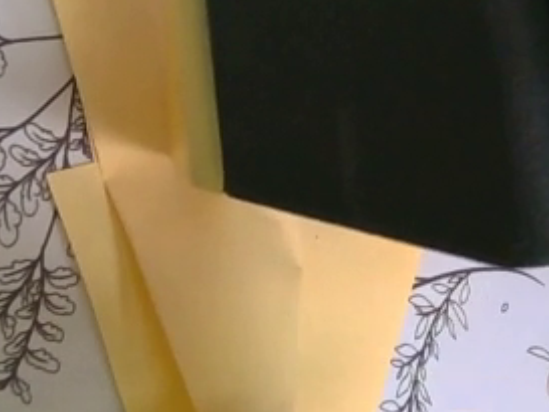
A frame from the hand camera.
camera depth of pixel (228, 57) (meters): 0.081
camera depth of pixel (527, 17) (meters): 0.064
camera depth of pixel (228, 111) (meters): 0.080
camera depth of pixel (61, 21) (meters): 0.114
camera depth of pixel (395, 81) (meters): 0.069
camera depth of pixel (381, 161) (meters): 0.069
